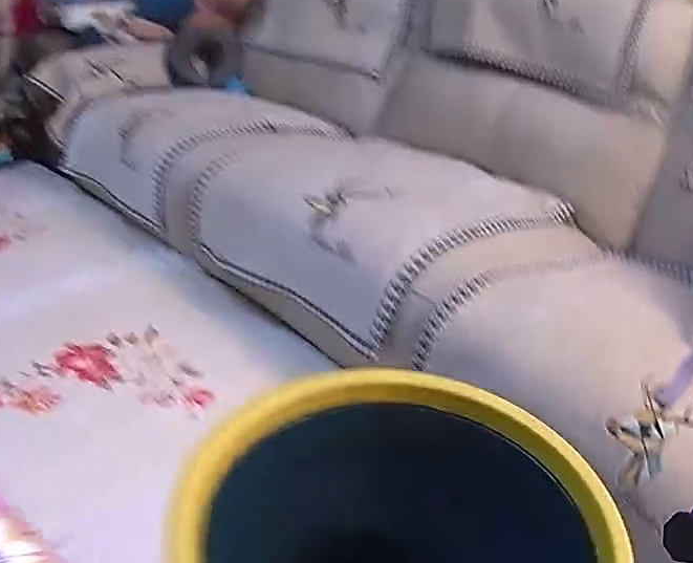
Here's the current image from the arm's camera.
The z-distance from the camera to the spot at pixel (434, 454) is 396 mm.
The nearer to the camera, of the spot at pixel (180, 380) and the spot at pixel (196, 121), is the spot at pixel (180, 380).
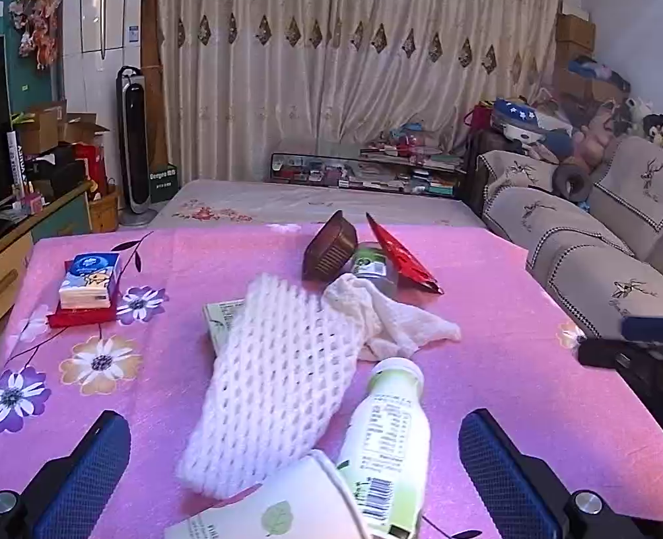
The z-distance from the camera to the spot at pixel (116, 69) is 2052 mm.
The nearer to the camera, of the spot at pixel (104, 311) and the spot at pixel (498, 106), is the spot at pixel (104, 311).
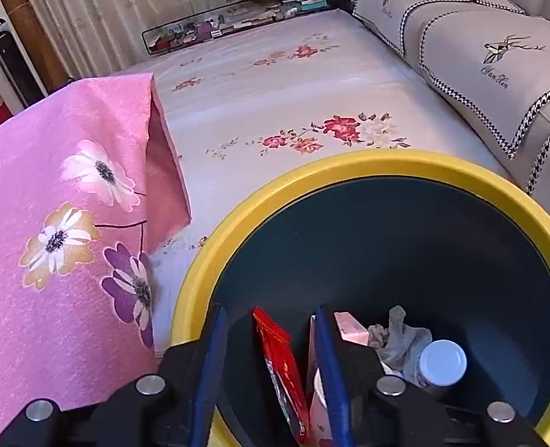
The z-distance from the camera to the spot at pixel (354, 228) is 280 mm.
The nearer to the camera, of the spot at pixel (82, 315) and the spot at pixel (23, 221), is the spot at pixel (82, 315).
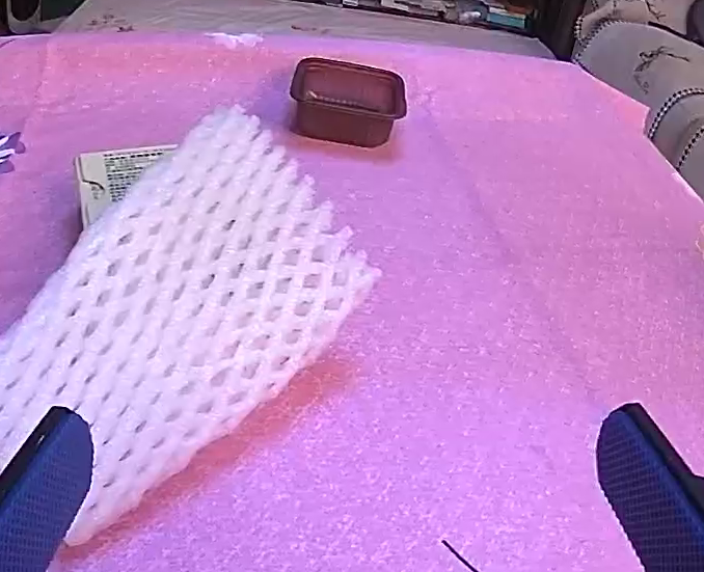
The z-distance from the camera to the spot at pixel (346, 0) is 2337 mm.
The nearer to the camera, of the spot at pixel (178, 283) and the spot at pixel (344, 64), is the spot at pixel (178, 283).
